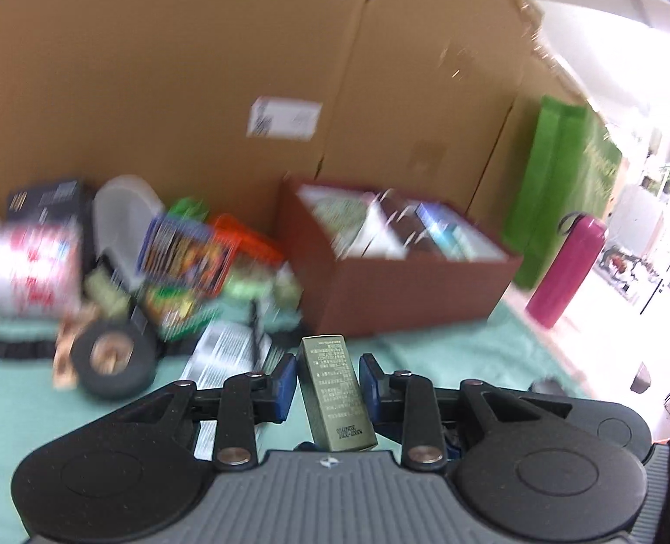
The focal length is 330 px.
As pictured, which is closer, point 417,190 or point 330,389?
point 330,389

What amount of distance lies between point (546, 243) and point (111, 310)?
636mm

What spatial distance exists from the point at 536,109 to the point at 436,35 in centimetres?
30.7

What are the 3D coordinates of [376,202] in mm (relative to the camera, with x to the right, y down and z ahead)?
(54, -90, 413)

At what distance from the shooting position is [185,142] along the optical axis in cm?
30.8

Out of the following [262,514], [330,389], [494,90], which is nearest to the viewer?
[262,514]

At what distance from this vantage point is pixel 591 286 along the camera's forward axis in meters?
0.759

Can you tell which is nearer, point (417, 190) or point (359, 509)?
point (359, 509)

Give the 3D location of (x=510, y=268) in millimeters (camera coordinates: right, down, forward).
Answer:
(230, -6, 382)

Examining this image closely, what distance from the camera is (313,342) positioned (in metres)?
0.148

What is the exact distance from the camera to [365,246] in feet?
1.131

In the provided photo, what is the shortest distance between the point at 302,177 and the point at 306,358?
0.996ft

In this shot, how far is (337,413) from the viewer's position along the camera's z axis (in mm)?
124

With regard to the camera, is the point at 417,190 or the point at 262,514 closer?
the point at 262,514

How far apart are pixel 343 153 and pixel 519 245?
0.382 m

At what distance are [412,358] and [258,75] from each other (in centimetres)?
34.2

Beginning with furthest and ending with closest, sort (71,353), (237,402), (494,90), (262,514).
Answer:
(494,90) → (71,353) → (237,402) → (262,514)

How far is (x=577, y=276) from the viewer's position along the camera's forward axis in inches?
15.93

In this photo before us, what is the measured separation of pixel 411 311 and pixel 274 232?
8.09 inches

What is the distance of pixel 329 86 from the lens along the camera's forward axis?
0.335 m

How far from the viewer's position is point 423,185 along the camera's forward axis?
0.499 meters

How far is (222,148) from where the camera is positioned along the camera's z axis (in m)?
0.332

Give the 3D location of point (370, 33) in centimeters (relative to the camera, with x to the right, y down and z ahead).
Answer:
(4.3, -28.0, 30.4)
